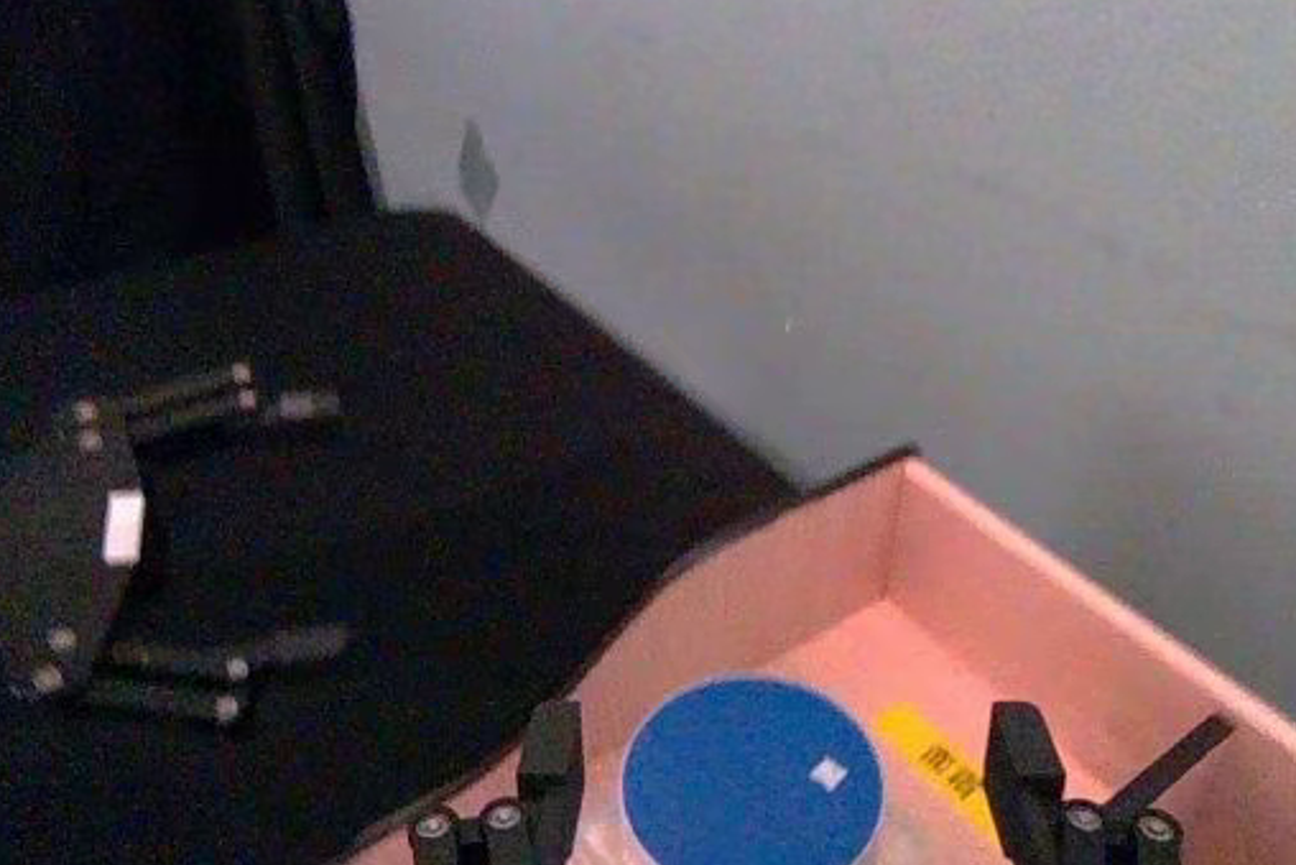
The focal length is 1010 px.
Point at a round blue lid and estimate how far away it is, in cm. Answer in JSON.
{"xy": [748, 789], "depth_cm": 20.2}
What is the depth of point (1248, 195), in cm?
27.6
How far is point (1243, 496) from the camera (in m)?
0.311
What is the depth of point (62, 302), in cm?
64.4
